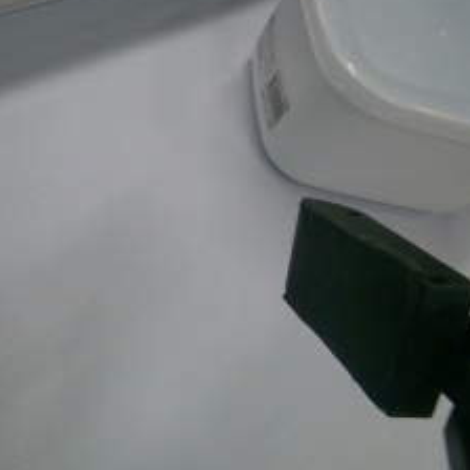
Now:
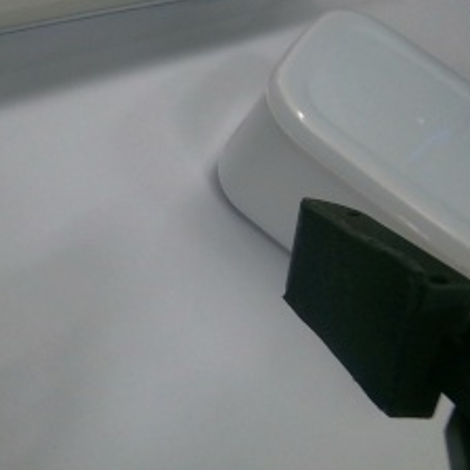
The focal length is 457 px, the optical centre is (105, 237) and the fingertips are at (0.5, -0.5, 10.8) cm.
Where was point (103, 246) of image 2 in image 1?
[117, 234]
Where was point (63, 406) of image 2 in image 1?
[71, 407]
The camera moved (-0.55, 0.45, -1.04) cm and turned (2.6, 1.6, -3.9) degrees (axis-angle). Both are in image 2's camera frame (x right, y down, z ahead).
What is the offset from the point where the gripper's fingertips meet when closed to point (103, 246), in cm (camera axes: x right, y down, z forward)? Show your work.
In image 1: (117, 234)
Lens distortion: small
Corrected for the turn = (117, 234) rotated by (-2.6, -1.6, 3.9) degrees = (104, 255)
Shift in y = 255 − 246 = 9 px, too small to triangulate
Depth by eye ≈ 19.4 cm
Right of the camera = (x − centre x) × depth ÷ focal length = (103 − 105) × 19.4 ÷ 457 = -0.1 cm
Down from the camera = (y − centre y) × depth ÷ focal length = (246 − 237) × 19.4 ÷ 457 = 0.4 cm
Offset = (right, down, depth) − fingertips = (-0.1, 0.4, 19.4) − (0.5, -0.5, 10.8) = (-0.6, 0.9, 8.6) cm
If I closed now, would that point be between the fingertips? no
